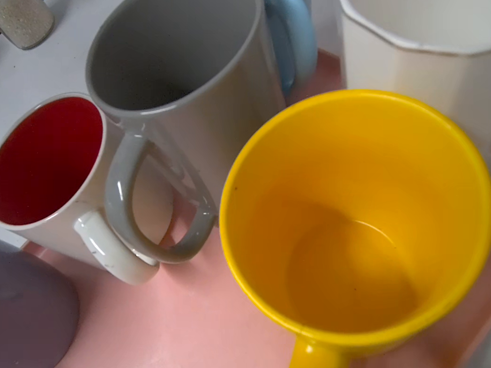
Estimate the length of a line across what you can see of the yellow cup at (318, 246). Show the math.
Physical size ≈ 7.3 cm
Opposite edges: (231, 170), (416, 332)
Size in the image = sqrt((416 - 231)^2 + (332 - 170)^2) = 246 px
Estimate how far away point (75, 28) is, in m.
0.386
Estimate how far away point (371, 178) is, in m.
0.138
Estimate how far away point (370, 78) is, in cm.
11.6
